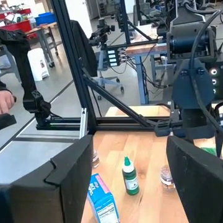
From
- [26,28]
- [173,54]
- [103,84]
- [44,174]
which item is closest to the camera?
[44,174]

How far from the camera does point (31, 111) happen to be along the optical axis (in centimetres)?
86.3

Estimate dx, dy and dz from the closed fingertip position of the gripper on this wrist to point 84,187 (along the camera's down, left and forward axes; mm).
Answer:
(15, 23, -22)

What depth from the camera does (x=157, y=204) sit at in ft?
1.601

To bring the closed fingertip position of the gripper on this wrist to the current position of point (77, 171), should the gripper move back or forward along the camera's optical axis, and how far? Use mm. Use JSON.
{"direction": "back", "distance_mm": 34}

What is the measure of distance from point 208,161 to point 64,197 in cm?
5.3

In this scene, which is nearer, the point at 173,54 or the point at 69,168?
the point at 69,168

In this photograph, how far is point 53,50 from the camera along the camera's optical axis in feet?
17.618

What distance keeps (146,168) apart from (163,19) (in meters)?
1.491

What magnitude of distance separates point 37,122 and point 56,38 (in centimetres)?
519.1

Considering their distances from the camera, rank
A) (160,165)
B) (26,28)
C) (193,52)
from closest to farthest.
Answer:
(193,52) < (160,165) < (26,28)

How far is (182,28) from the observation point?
0.349 meters

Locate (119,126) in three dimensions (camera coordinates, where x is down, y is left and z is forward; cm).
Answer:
(5.7, -3.3, 78.8)

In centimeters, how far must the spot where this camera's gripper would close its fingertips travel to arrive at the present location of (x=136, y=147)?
58.8

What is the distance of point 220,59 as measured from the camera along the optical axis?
2178 millimetres

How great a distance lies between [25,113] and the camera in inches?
122.64

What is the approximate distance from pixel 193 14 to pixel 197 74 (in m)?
0.162

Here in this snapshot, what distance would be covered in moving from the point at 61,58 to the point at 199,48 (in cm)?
530.2

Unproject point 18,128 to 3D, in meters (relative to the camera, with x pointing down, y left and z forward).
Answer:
(0.224, 1.264, 2.748)

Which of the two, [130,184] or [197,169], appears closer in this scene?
[197,169]

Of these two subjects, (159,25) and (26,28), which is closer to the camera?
(159,25)

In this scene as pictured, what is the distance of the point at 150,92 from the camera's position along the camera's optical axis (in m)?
2.324

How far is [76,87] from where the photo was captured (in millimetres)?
732

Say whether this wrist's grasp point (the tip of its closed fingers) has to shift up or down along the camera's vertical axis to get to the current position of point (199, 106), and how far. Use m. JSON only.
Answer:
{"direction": "up", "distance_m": 0.026}

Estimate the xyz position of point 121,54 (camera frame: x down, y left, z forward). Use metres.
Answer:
(-0.570, -0.096, 2.018)

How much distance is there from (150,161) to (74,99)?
263.1 cm

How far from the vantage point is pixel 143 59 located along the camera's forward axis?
74.96 inches
